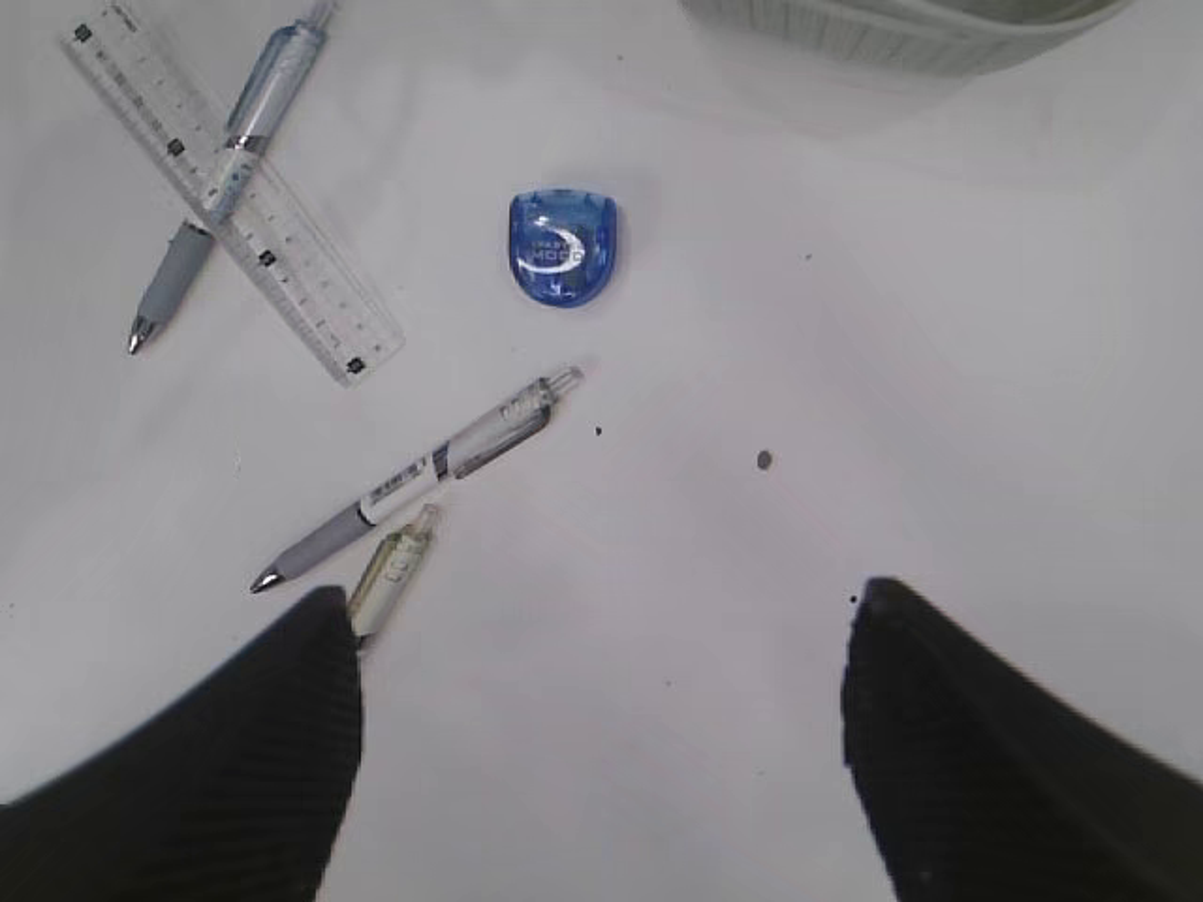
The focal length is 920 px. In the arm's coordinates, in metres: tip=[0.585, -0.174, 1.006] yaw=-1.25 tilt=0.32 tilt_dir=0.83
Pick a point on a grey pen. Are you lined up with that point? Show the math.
Grey pen: pixel (523, 414)
Spot straight below the gripper: (679, 399)
Error right in the picture ≈ -0.056 m
Error up in the picture ≈ -0.004 m
Picture right, in the arm's axes = (cos(yaw), sin(yaw)) = (cos(-1.25), sin(-1.25)) = (0.315, -0.949)
Picture up, in the arm's axes = (-sin(yaw), cos(yaw)) = (0.949, 0.315)
Move = error right · picture right + error up · picture up = -0.056 · (0.315, -0.949) + (-0.004) · (0.949, 0.315) = (-0.021, 0.052) m
New position = tip + move = (0.585, -0.174) + (-0.021, 0.052) = (0.564, -0.122) m
Length of the move = √((-0.021)² + 0.052²) = 0.056 m
Lined up (within 0.02 m)? 0.056 ≥ 0.02, so no
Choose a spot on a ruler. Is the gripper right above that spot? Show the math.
Ruler: pixel (123, 55)
Spot straight below the gripper: (679, 399)
Error right in the picture ≈ -0.210 m
Error up in the picture ≈ 0.126 m
Picture right, in the arm's axes = (cos(yaw), sin(yaw)) = (cos(-1.25), sin(-1.25)) = (0.315, -0.949)
Picture up, in the arm's axes = (-sin(yaw), cos(yaw)) = (0.949, 0.315)
Move = error right · picture right + error up · picture up = -0.210 · (0.315, -0.949) + 0.126 · (0.949, 0.315) = (0.053, 0.239) m
New position = tip + move = (0.585, -0.174) + (0.053, 0.239) = (0.638, 0.065) m
Length of the move = √(0.053² + 0.239²) = 0.245 m
Lined up (within 0.02 m)? 0.245 ≥ 0.02, so no
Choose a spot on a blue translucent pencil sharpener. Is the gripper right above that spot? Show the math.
Blue translucent pencil sharpener: pixel (561, 230)
Spot straight below the gripper: (679, 399)
Error right in the picture ≈ -0.040 m
Error up in the picture ≈ 0.060 m
Picture right, in the arm's axes = (cos(yaw), sin(yaw)) = (cos(-1.25), sin(-1.25)) = (0.315, -0.949)
Picture up, in the arm's axes = (-sin(yaw), cos(yaw)) = (0.949, 0.315)
Move = error right · picture right + error up · picture up = -0.040 · (0.315, -0.949) + 0.060 · (0.949, 0.315) = (0.044, 0.057) m
New position = tip + move = (0.585, -0.174) + (0.044, 0.057) = (0.629, -0.117) m
Length of the move = √(0.044² + 0.057²) = 0.072 m
Lined up (within 0.02 m)? 0.072 ≥ 0.02, so no
